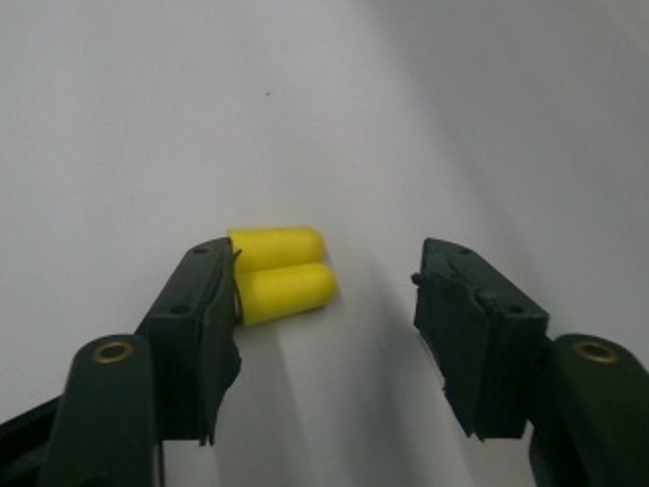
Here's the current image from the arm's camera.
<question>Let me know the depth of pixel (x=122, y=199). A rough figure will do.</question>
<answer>5 inches</answer>
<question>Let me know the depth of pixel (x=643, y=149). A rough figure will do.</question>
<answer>6 inches</answer>
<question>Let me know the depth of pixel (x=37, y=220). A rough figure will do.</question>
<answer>4 inches</answer>
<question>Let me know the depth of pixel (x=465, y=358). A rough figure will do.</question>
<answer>3 inches</answer>
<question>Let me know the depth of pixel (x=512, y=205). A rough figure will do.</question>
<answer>5 inches</answer>
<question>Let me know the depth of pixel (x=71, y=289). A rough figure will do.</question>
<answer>4 inches</answer>
